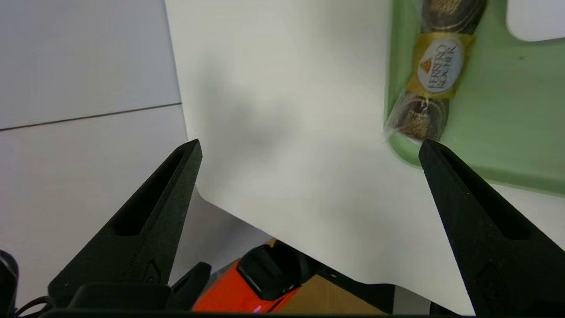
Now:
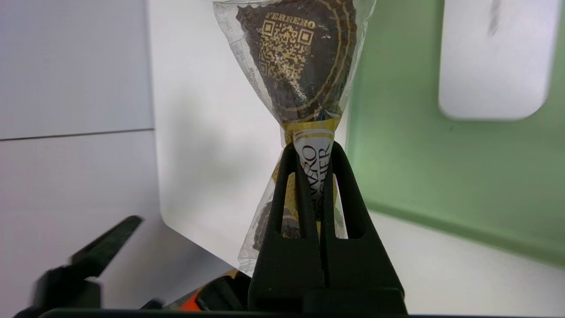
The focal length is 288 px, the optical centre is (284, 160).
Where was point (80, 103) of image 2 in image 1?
[109, 79]
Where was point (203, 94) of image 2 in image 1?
[229, 56]
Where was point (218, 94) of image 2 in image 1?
[245, 53]
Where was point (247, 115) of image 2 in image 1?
[278, 71]
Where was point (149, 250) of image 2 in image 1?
[192, 222]
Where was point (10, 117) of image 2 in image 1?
[46, 98]
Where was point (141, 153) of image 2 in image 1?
[174, 126]
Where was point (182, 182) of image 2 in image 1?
[217, 153]
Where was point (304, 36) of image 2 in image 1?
out of view
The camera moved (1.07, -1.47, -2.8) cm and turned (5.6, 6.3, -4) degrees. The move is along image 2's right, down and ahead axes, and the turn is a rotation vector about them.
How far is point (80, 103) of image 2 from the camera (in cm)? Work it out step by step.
Match in image 1: (109, 79)
Lens distortion: small
With the camera's turn undone = (109, 79) rotated by (-5.6, -6.3, 4) degrees = (73, 90)
Shift in y = 90 - 103 = -13 px
Pixels from centre = 90 - 160 = -70 px
Depth = (focal length * move down - pixels from centre * move ahead) / shift = (288 * (-1.47) - (-70) * (-2.8)) / (-13) = (-423.36 - 196) / (-13) = -619.36 / (-13) = 47.6 cm
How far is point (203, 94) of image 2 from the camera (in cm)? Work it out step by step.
Match in image 1: (229, 56)
Lens distortion: small
With the camera's turn undone = (229, 56) rotated by (-5.6, -6.3, 4) degrees = (204, 80)
Shift in y = 80 - 94 = -14 px
Pixels from centre = 80 - 160 = -80 px
Depth = (focal length * move down - pixels from centre * move ahead) / shift = (288 * (-1.47) - (-80) * (-2.8)) / (-14) = (-423.36 - 224) / (-14) = -647.36 / (-14) = 46.2 cm
